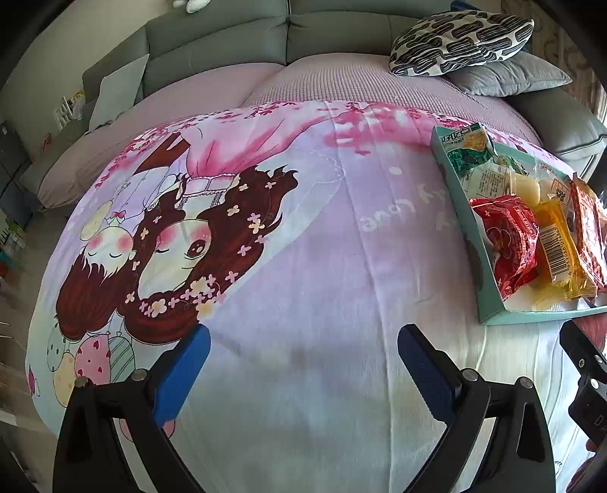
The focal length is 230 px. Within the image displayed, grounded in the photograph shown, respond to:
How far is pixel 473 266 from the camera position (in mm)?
147

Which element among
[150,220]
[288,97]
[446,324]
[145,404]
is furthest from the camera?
[288,97]

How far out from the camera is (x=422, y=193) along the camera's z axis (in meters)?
0.194

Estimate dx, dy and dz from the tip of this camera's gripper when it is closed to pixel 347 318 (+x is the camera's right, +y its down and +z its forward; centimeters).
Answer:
(3.0, 0.3, 1.6)

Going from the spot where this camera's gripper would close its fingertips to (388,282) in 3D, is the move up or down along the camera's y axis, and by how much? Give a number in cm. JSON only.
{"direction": "up", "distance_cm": 2.0}

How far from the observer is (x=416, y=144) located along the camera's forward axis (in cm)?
23.6

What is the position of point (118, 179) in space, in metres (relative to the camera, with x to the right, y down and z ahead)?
(-0.287, -0.127, 0.265)

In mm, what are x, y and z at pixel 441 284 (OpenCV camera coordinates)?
(102, 17, 148)

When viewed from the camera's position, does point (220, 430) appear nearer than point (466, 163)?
Yes

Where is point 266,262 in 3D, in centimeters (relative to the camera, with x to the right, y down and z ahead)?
(-2.7, 0.1, 17.5)

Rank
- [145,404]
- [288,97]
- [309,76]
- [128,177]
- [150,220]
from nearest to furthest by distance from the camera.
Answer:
[145,404] < [150,220] < [128,177] < [288,97] < [309,76]

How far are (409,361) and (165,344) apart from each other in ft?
0.538

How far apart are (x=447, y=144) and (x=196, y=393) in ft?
1.065

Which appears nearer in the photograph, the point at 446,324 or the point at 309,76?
the point at 446,324

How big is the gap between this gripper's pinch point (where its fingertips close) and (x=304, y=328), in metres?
0.019

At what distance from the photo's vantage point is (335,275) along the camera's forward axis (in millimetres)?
163

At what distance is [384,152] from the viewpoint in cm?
23.0

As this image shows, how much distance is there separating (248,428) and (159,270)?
0.503 feet

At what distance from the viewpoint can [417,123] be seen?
25.8 centimetres

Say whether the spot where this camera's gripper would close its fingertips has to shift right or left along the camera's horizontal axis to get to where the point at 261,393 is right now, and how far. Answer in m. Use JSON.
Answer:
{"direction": "left", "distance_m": 0.025}

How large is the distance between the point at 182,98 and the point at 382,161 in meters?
0.659

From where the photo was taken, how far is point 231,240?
0.190 m

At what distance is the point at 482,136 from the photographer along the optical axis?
6.22 inches

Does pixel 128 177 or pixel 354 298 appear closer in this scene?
pixel 354 298

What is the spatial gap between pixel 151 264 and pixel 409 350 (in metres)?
0.220

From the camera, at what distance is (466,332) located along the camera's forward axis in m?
0.128
